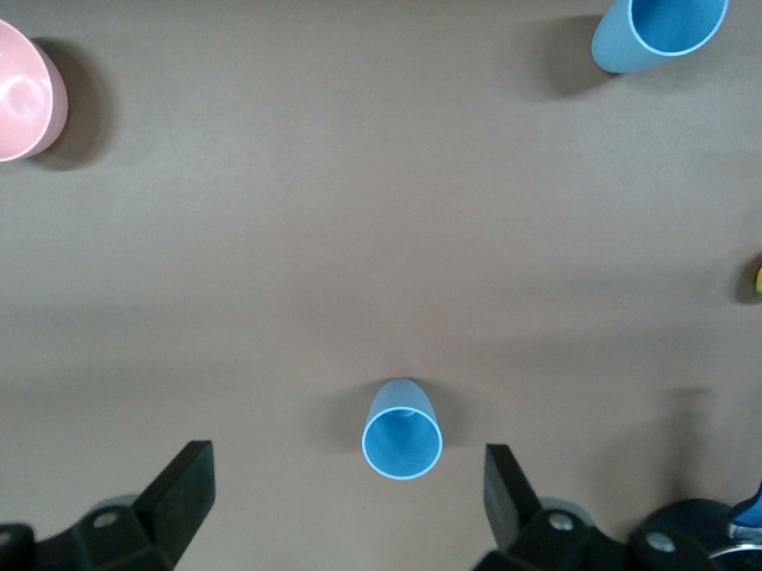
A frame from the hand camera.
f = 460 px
[request] Looking at the gripper, is the matte tapered blue cup at column 623, row 41 off to its left or its right?
[reply] right
[request] how far do I still have to push forward to be even with the matte tapered blue cup at column 623, row 41
[cm] Digits only.
[reply] 25.9
[request] How far should the fingers shift up or down, in the wrist frame, to be in line with the matte tapered blue cup at column 623, row 41, in cm?
[reply] 24.5 up
